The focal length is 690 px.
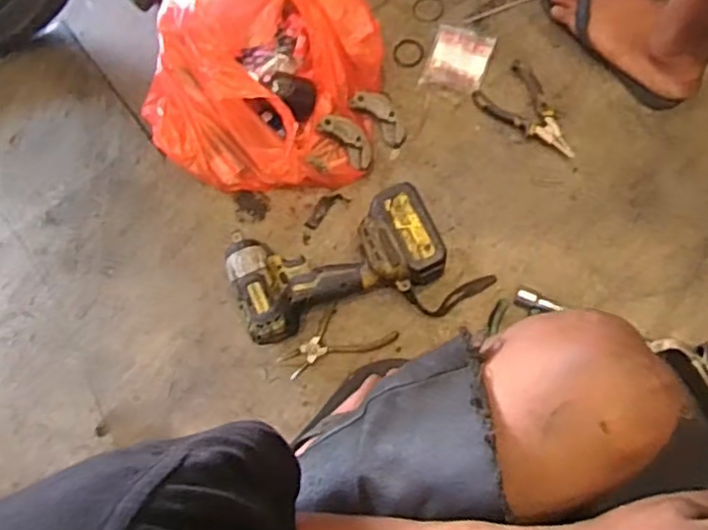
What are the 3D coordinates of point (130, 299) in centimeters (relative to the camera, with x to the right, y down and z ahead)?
(-29.8, 4.6, 91.3)

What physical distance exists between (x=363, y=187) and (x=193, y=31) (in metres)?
0.292

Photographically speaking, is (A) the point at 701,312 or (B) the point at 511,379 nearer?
(B) the point at 511,379

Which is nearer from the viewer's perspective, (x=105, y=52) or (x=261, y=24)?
(x=261, y=24)

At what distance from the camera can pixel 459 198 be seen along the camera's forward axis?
91.9 centimetres

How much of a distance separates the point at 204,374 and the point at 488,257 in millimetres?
397

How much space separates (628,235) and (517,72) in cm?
26.7

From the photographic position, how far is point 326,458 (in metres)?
0.510

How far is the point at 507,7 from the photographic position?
0.979 meters

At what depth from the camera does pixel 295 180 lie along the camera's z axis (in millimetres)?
843

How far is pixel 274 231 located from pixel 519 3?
480 mm

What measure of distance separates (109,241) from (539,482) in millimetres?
692

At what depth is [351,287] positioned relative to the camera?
853 mm

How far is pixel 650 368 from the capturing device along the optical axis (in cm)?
44.4

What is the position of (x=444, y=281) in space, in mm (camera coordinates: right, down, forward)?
(117, 22, 888)

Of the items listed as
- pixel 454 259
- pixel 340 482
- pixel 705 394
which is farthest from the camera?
pixel 454 259

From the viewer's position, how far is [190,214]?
927 millimetres

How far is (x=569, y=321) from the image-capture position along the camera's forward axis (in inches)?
18.79

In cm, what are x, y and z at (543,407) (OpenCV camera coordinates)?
(12.2, 9.2, 44.2)

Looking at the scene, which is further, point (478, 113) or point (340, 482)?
point (478, 113)

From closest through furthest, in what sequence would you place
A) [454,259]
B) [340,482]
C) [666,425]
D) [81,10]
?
[666,425] < [340,482] < [454,259] < [81,10]

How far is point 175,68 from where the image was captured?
0.922 m

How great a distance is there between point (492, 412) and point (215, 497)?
0.790 ft
